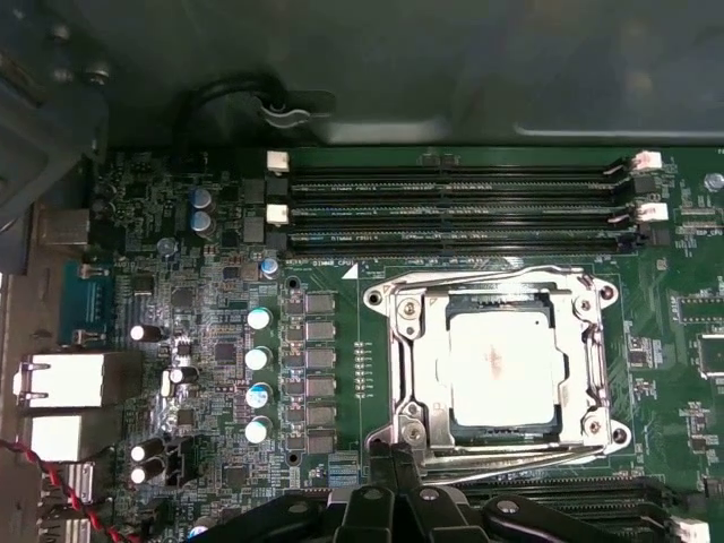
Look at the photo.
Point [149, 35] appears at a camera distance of 12 cm.
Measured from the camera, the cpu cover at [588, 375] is 17 cm away.
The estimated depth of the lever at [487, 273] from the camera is 18 cm.
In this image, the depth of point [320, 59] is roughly 14 cm.
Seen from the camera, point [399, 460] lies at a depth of 14 cm.
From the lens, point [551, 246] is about 18 cm away.
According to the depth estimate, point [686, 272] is 18 cm from the camera.
